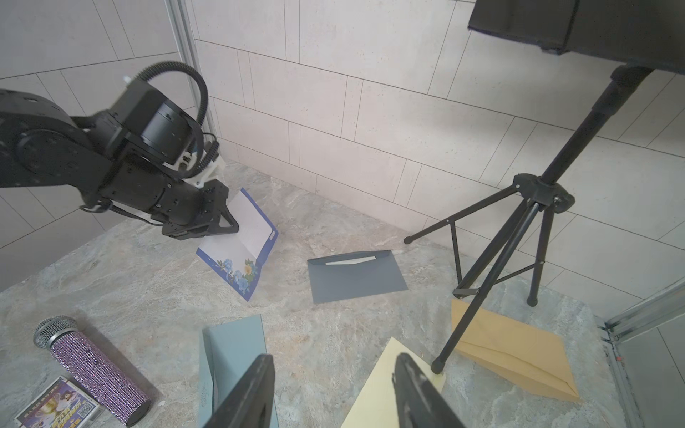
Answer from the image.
1. Would the gripper have to move left or right to meet the letter paper at x=241, y=248?
Left
2. Determine if the end effector, advanced 20 inches along its pointing direction, would still be short of the letter paper at x=241, y=248.
No
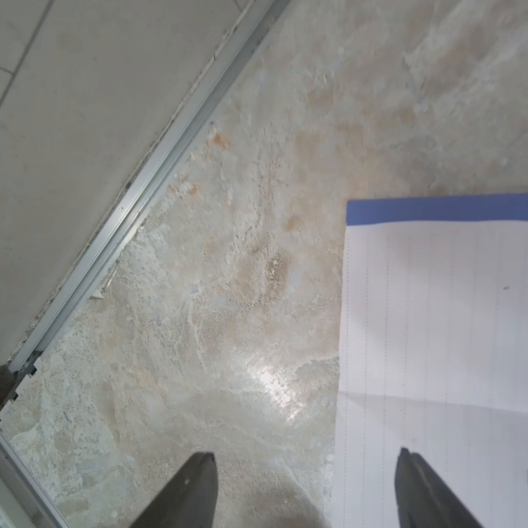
3. Would the gripper have to move left or right to meet the letter paper at x=474, y=351?
Right
4. Determine if the end effector, advanced 3.2 inches along its pointing direction, would still be short of the letter paper at x=474, y=351.
No
